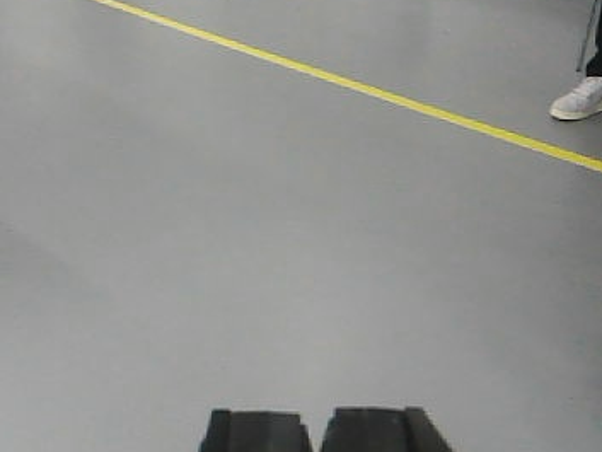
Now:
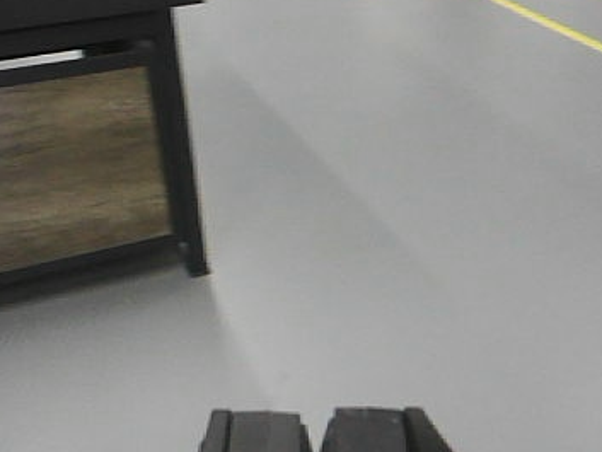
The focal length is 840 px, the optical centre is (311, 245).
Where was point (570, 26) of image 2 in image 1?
[198, 26]
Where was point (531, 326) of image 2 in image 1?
[187, 309]
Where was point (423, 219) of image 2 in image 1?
[74, 230]
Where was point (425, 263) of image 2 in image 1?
[80, 272]
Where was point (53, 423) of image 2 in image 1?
out of view
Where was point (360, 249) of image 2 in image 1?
[11, 273]
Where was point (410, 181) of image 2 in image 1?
[57, 196]
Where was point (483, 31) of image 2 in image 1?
[116, 40]
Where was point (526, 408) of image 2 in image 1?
[188, 385]
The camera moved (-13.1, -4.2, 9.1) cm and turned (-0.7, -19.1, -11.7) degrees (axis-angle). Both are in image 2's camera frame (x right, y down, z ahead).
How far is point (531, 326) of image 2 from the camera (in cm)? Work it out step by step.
In image 1: (187, 309)
Lens distortion: small
Without the rotation = (187, 309) rotated by (0.7, 19.1, 11.7) degrees = (458, 301)
Parallax in x = 458 − 531 = -73 px
Pixels from centre = 458 − 311 = 147 px
Depth = (focal length × move right − pixels from centre × move ahead) ÷ parallax = (840 × (-13.1) − 147 × 9.1) ÷ (-73) = (-11004 − 1337.7) ÷ (-73) = -12341.7 ÷ (-73) = 169.1 cm
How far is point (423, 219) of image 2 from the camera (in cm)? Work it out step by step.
In image 1: (74, 230)
Lens distortion: small
Without the rotation = (74, 230) rotated by (0.7, 19.1, 11.7) degrees = (367, 202)
Parallax in x = 367 − 423 = -56 px
Pixels from centre = 367 − 311 = 56 px
Depth = (focal length × move right − pixels from centre × move ahead) ÷ parallax = (840 × (-13.1) − 56 × 9.1) ÷ (-56) = (-11004 − 509.6) ÷ (-56) = -11513.6 ÷ (-56) = 205.6 cm
